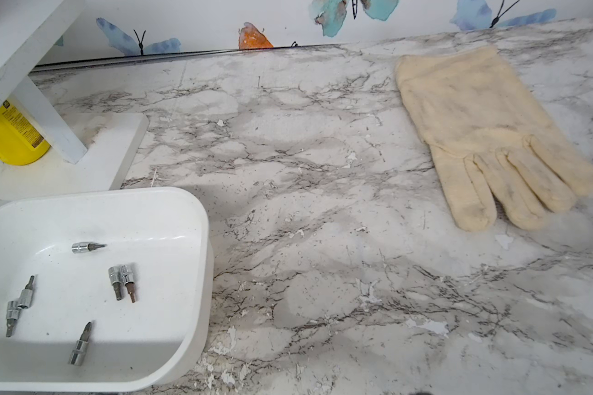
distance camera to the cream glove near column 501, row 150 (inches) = 12.5
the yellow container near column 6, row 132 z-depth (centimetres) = 35.6
